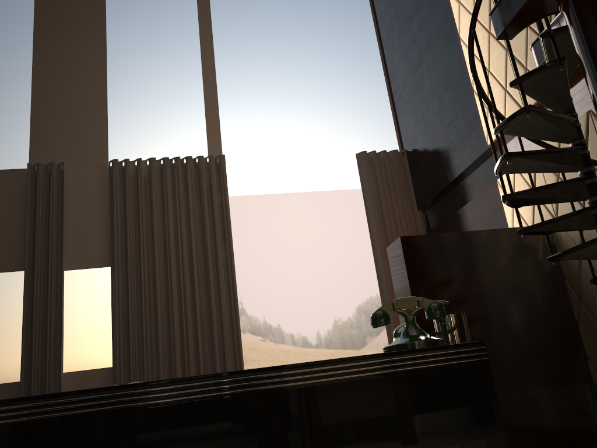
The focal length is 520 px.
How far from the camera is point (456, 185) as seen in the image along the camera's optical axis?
5.52 meters

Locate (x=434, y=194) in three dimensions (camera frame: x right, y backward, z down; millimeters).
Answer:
(1549, -5908, -336)

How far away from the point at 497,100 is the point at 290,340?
3.60 meters

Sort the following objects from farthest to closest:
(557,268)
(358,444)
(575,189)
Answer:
(557,268)
(575,189)
(358,444)

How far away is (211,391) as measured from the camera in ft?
3.45

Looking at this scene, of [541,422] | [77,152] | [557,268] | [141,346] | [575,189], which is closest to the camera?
[575,189]

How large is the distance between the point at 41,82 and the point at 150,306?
307cm

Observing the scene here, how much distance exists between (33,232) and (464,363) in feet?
18.0

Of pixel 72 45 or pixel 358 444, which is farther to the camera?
pixel 72 45

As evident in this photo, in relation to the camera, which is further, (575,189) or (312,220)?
(312,220)

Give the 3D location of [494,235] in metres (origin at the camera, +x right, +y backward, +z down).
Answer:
(1.46, -3.86, 0.09)

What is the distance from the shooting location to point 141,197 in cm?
585

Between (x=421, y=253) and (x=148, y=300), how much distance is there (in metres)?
3.16

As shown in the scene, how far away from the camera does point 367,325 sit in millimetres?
6553

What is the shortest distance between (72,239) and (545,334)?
186 inches

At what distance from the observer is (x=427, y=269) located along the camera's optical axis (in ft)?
12.1

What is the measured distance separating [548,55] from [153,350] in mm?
4460

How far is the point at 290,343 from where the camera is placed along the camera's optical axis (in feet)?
20.8

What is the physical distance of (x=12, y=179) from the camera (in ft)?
19.0

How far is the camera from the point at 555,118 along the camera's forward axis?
2.77m

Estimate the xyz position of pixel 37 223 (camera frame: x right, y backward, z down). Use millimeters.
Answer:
(-2815, -5567, -3)

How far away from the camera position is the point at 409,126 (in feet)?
21.1

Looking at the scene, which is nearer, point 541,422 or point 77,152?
point 541,422
